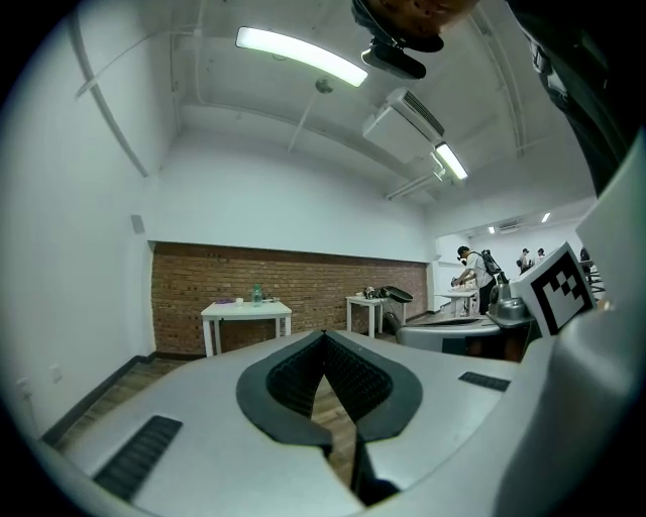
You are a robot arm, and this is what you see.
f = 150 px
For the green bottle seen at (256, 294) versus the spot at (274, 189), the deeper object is the spot at (274, 189).
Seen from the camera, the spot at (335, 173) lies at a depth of 2.6 m.
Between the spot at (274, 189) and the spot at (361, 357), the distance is 2.3 m.
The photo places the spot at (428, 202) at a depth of 3.9 m.
